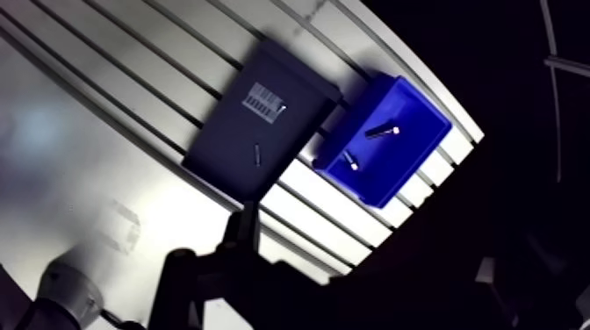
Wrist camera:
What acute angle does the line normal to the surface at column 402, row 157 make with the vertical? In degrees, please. 85
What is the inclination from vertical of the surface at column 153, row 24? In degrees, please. 90
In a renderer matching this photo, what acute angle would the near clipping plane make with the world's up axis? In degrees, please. 68
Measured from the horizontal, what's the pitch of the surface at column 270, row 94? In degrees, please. 2
